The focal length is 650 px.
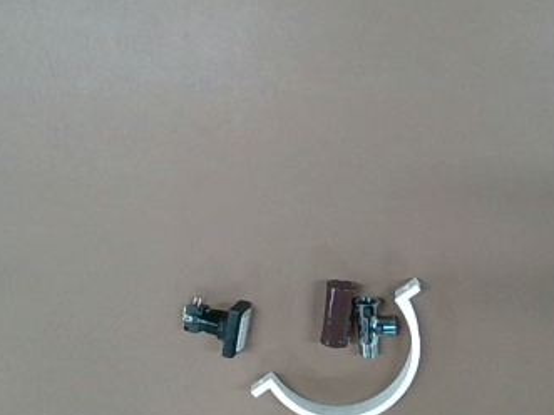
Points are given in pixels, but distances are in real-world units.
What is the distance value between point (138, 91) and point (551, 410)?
0.520 meters

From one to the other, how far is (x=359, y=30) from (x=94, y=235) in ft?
1.072

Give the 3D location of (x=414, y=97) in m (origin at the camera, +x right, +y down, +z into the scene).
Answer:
(0.129, -0.102, 0.602)

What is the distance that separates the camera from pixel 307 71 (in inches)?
23.95

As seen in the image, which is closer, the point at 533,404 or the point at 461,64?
the point at 461,64

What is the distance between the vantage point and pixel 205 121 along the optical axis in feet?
2.060

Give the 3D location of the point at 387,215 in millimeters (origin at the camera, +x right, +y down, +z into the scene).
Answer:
(107, 7, 624)

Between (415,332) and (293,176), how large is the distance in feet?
0.627

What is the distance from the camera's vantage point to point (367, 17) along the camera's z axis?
59.3cm

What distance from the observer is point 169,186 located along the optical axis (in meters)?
0.643

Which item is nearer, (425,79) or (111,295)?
(425,79)

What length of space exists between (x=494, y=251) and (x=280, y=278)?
0.211 metres

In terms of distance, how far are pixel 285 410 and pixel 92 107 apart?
1.183 feet

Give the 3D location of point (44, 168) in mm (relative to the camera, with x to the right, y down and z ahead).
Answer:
(-229, -39, 654)

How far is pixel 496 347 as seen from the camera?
63.4 cm

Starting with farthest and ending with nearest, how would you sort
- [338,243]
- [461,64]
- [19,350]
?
[19,350]
[338,243]
[461,64]

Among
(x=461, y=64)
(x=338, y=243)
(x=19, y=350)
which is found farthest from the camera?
(x=19, y=350)

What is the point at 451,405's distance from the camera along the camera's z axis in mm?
650

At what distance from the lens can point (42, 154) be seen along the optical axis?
0.652 metres

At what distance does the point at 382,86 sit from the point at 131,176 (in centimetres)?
25.8

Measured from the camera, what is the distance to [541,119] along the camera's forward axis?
592 mm

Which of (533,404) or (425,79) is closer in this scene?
(425,79)

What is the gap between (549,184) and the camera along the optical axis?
0.601m
